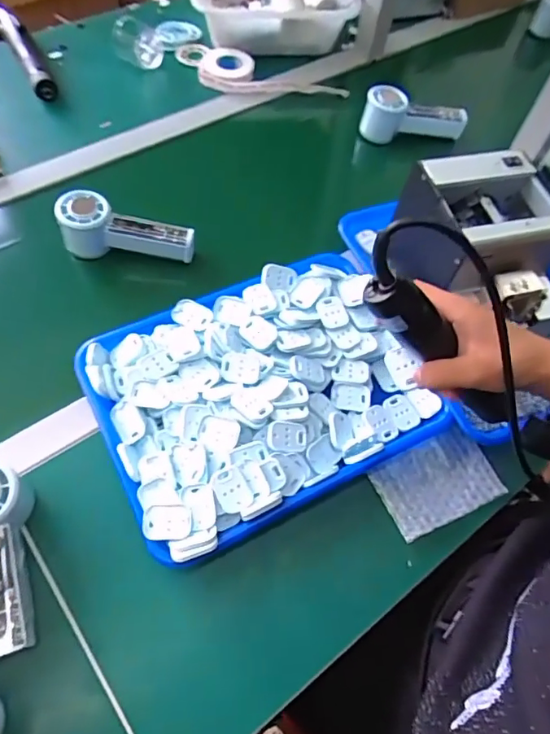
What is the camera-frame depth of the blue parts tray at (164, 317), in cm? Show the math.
Edges: (145, 544), (453, 416)
Actual size across the line of sight ≈ 34.7 cm
Size in pixels = sqrt((453 - 145)^2 + (544 - 416)^2) = 334 px
Focal length ≈ 510 px
Distance = focal length * actual size / size in pixels = 510 * 34.7 / 334 = 53.0 cm
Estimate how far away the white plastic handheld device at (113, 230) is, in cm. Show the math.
Edges: (57, 224), (193, 229)
Actual size across the line of sight ≈ 16.5 cm
Size in pixels = sqrt((193 - 57)^2 + (229 - 224)^2) = 136 px
Distance = focal length * actual size / size in pixels = 510 * 16.5 / 136 = 61.9 cm
